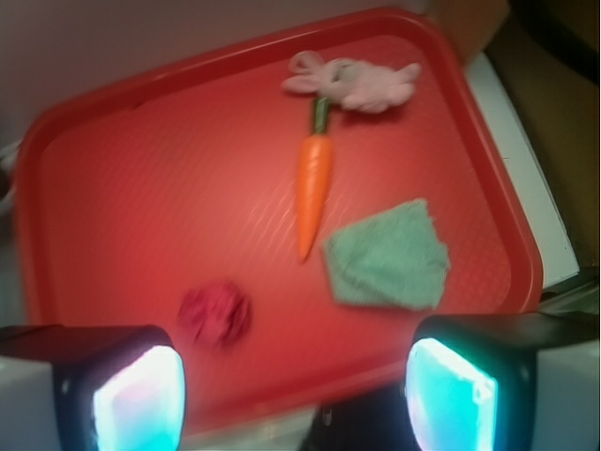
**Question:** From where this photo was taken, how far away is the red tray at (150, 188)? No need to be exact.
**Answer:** 27cm

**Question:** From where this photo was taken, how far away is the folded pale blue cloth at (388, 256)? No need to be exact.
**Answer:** 23cm

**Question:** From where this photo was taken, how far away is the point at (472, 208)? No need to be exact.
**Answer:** 25cm

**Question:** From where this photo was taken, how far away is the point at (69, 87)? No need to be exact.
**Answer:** 26cm

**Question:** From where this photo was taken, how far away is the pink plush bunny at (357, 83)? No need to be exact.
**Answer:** 24cm

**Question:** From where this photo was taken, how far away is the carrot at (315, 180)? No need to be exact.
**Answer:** 24cm

